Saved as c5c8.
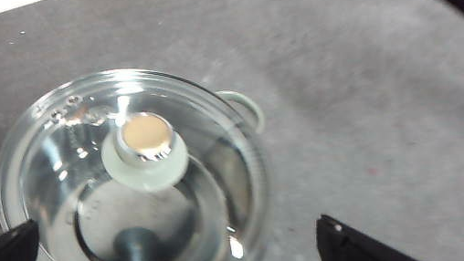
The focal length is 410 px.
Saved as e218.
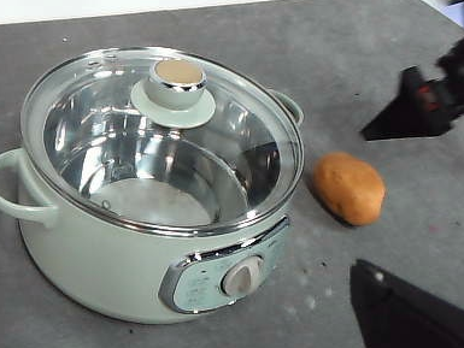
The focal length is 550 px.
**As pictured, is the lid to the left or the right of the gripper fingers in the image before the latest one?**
left

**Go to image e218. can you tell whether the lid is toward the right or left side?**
left

